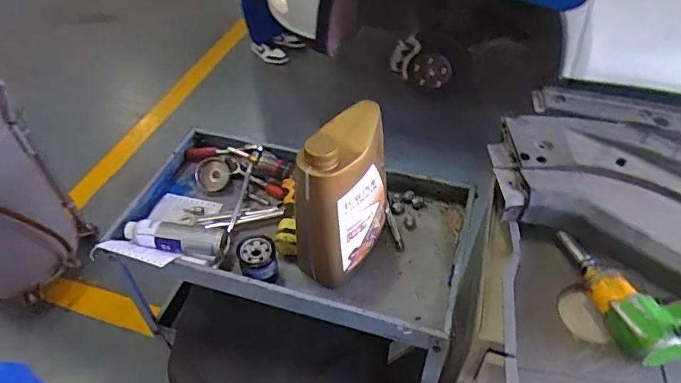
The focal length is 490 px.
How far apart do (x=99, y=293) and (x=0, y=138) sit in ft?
1.98

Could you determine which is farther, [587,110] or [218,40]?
[218,40]

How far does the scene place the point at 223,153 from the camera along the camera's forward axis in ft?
3.68

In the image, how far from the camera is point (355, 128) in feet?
2.56

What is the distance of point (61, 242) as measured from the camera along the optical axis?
1614mm

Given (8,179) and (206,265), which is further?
(8,179)

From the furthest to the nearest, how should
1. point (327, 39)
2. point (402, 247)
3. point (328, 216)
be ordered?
point (327, 39)
point (402, 247)
point (328, 216)

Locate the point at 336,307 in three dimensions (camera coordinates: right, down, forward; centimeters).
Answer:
(-0.7, 19.9, 85.0)

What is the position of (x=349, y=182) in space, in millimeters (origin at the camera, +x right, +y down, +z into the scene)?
(14, -14, 767)

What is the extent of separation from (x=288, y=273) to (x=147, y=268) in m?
0.26

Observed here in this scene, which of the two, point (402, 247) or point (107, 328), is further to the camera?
point (107, 328)

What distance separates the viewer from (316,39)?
1.97 meters

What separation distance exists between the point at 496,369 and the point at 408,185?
16.65 inches

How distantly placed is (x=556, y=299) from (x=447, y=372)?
310 millimetres

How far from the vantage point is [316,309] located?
2.852 feet

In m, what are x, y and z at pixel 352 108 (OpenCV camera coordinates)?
(0.018, -0.130, 0.776)

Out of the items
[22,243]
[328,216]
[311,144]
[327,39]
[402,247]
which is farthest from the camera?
[327,39]

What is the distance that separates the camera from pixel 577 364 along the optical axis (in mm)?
744

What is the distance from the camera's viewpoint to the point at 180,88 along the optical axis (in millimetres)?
2593

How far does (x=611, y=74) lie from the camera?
1604mm

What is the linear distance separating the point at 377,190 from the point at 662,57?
1.23 meters

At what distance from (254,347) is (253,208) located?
294 mm

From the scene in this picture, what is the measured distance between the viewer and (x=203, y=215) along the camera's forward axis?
1.05 meters
